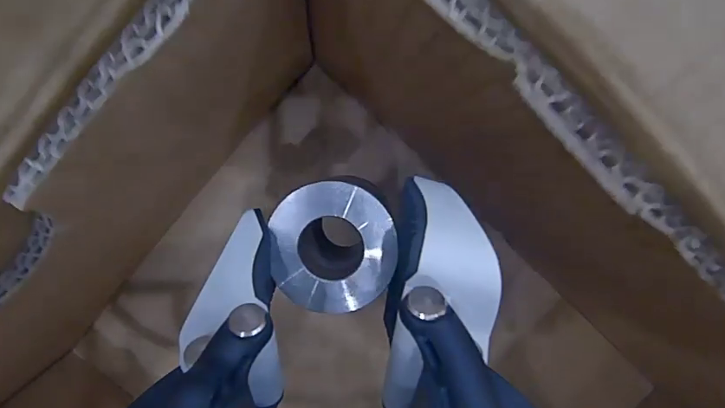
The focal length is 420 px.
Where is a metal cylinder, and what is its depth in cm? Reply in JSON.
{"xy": [329, 268], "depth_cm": 11.9}
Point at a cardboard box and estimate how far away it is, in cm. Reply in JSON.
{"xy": [657, 109], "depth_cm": 7.3}
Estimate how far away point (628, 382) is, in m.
0.251
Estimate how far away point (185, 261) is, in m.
0.236
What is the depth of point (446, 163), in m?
0.194
